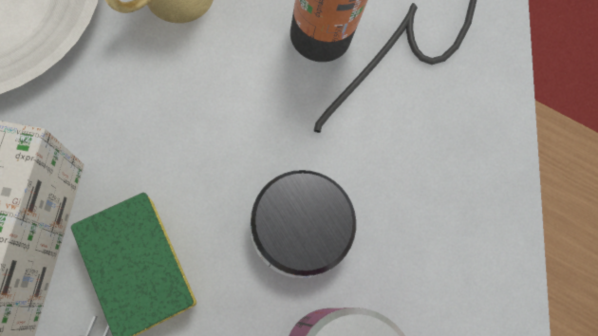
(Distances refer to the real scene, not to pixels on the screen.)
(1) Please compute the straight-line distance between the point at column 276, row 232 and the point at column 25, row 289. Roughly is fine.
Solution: I'd say 19cm.
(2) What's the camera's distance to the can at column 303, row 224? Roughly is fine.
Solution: 41cm from the camera.
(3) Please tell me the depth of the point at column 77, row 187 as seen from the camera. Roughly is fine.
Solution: Depth: 43cm.
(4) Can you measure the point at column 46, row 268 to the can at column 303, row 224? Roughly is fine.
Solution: Straight line: 20cm.
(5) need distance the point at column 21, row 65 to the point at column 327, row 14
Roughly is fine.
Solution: It's about 27cm.
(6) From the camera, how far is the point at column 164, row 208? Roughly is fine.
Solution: 44cm from the camera.
